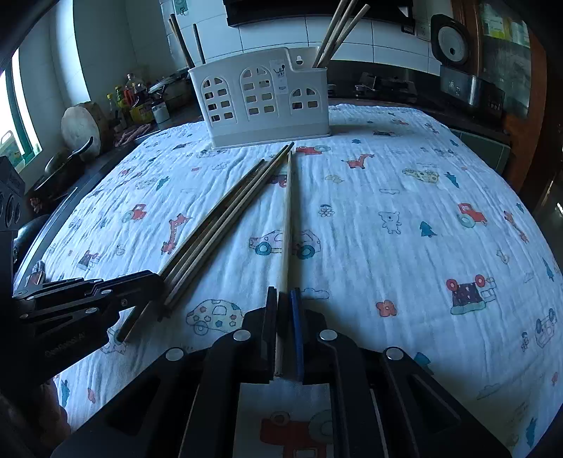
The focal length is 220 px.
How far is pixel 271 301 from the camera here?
0.106 meters

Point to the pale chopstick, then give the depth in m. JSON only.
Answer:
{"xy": [288, 218], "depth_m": 0.172}

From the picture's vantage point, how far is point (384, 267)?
135 mm

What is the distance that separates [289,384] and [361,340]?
0.151 feet

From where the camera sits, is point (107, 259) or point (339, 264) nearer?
point (339, 264)

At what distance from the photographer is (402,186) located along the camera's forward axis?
191 millimetres

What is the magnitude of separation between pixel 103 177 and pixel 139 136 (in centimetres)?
22.2

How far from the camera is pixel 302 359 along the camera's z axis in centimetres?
7.0

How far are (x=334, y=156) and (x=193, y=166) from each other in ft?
0.638

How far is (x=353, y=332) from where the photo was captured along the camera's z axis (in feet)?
0.361

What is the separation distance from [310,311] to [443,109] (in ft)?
2.908

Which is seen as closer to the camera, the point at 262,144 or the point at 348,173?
the point at 348,173

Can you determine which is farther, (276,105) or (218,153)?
(218,153)

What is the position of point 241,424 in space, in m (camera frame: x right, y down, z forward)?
(-0.021, 0.096, 0.081)

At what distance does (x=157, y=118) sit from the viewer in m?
0.704

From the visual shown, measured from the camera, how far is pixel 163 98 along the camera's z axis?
0.679 m

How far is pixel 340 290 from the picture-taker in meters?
0.130

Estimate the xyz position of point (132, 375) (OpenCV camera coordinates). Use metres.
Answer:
(-0.101, 0.093, 0.101)
